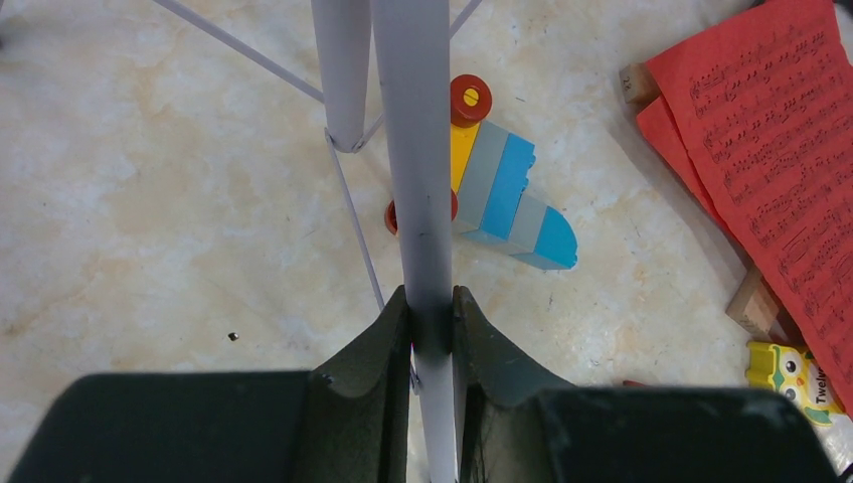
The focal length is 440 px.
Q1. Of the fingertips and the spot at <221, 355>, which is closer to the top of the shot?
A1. The fingertips

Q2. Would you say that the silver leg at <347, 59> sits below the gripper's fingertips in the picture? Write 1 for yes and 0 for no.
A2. 0

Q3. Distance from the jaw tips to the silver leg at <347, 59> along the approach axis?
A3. About 7.7 centimetres

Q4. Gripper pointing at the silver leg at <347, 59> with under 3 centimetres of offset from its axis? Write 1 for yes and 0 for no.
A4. 0

